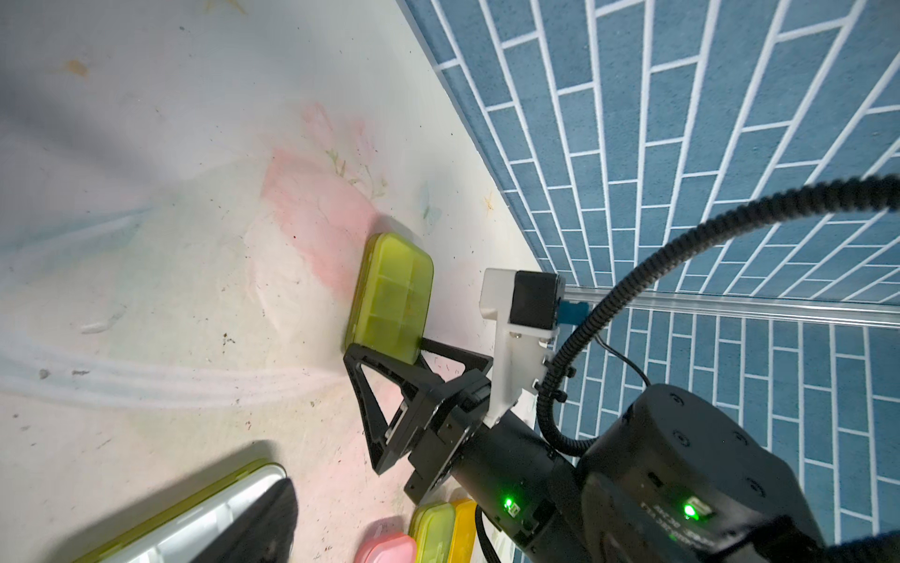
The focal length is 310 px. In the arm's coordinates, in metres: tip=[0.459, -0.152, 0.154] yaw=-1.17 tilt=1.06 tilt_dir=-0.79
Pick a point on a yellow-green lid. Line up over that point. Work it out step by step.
Yellow-green lid: at (389, 313)
Spot straight below the gripper: (213, 385)
Offset right in the picture ≈ 0.119 m
Offset up in the picture ≈ 0.019 m
Picture right, in the arm's axes = (cos(yaw), sin(yaw)) = (cos(-1.17), sin(-1.17)) = (0.390, -0.921)
Picture up, in the arm's axes = (-sin(yaw), cos(yaw)) = (0.921, 0.390)
Move = offset right · picture right + offset up · picture up = 0.119 · (0.390, -0.921) + 0.019 · (0.921, 0.390) = (0.064, -0.102) m
Target = tip + move = (0.459, -0.152) + (0.064, -0.102) = (0.523, -0.254) m
Length of the move = √(0.064² + (-0.102)²) = 0.120 m
Lined up before the move (within 0.02 m)? 0.120 ≥ 0.02, so no
